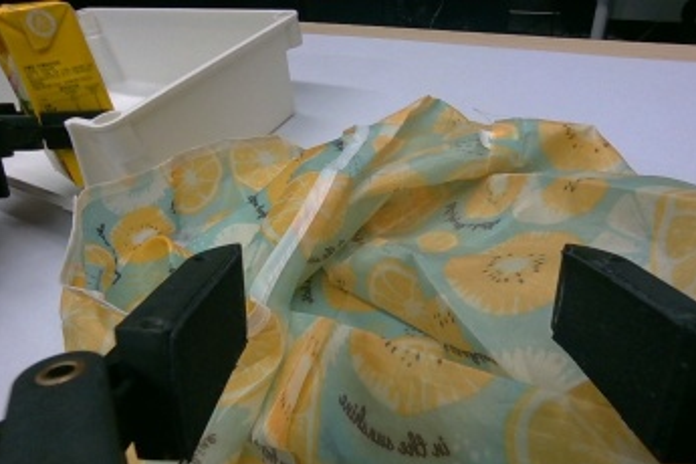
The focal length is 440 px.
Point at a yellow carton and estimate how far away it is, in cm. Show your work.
Pixel: (33, 31)
Endpoints: (7, 75), (86, 43)
Span in the image = √((86 − 7)² + (75 − 43)²) = 85 px
Physical span ≈ 5.1 cm
Depth = focal length × physical span / span in the image = 440 × 5.1 / 85 = 26.4 cm
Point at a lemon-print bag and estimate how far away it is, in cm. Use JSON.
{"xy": [406, 382], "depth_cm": 11.6}
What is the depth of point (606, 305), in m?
0.081
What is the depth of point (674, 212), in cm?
12.9
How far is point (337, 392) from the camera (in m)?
0.128
